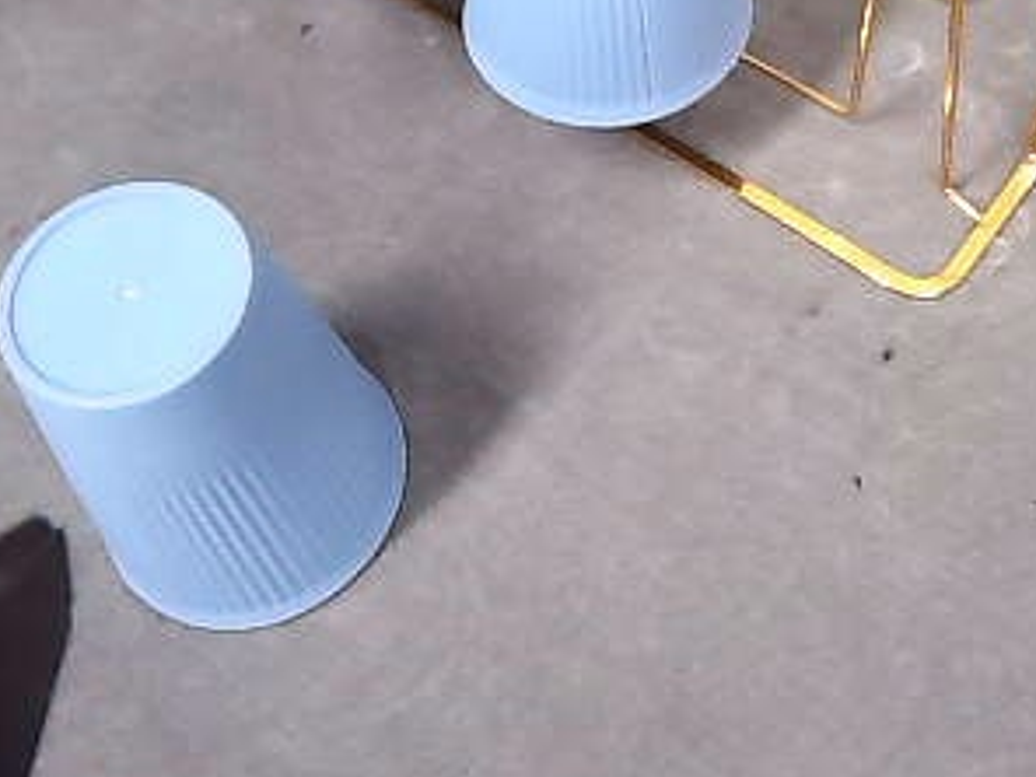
0.039 m of clearance, enough for the desk cup?
a: Yes
b: No
b
